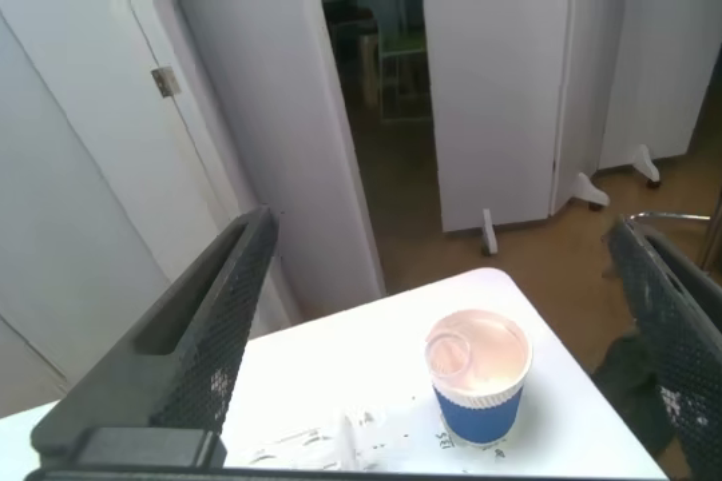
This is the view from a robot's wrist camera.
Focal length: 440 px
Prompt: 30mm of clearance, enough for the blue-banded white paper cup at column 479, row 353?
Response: No

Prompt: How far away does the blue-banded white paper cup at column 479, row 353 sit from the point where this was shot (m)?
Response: 0.299m

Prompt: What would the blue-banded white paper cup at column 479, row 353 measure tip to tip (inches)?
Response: 3.7in

